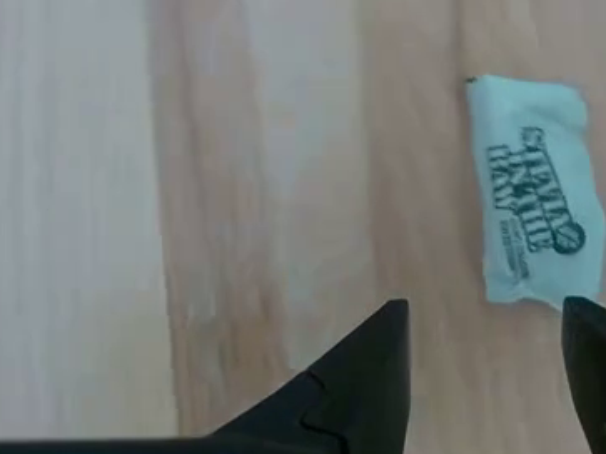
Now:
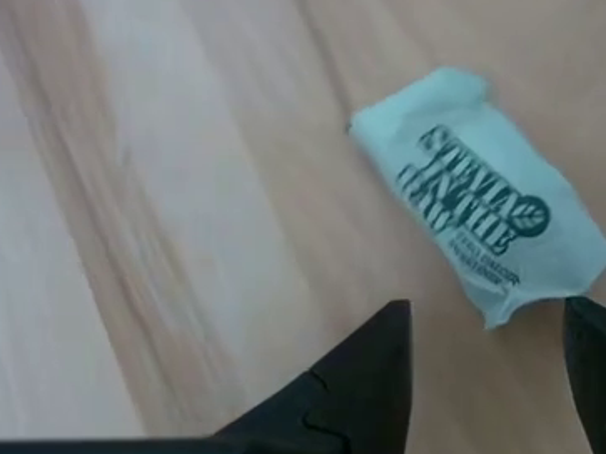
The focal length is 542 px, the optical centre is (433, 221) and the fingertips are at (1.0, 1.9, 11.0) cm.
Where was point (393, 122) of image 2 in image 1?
[511, 103]
